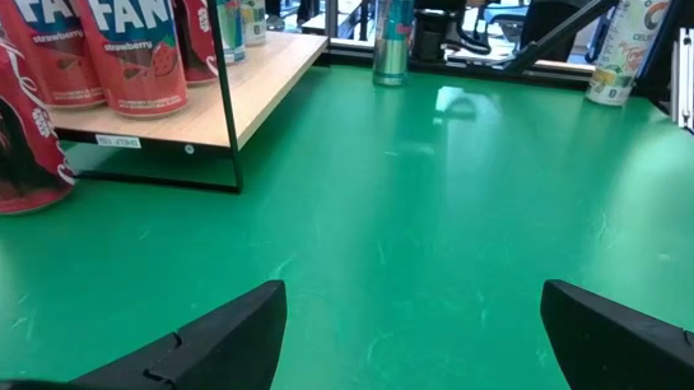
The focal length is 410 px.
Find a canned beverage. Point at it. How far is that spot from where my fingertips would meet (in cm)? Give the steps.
Where the fingertips would meet: at (415, 298), depth ≈ 11.0 cm
Canned beverage: at (18, 171), depth ≈ 29.0 cm
Ahead = object depth - fingertip depth = 29.0 - 11.0 = 18.0 cm
Right of the fingertips ≈ -26.5 cm
Down from the fingertips ≈ -5.8 cm
Distance = √(ahead² + right² + down²) = √(18.0² + (-26.5)² + (-5.8)²) = 32.6 cm
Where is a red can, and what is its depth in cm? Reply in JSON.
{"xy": [196, 40], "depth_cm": 40.9}
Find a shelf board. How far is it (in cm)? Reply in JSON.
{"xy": [264, 77], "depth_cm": 47.6}
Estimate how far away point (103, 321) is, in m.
0.241
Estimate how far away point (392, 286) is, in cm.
28.6
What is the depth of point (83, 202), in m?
0.334
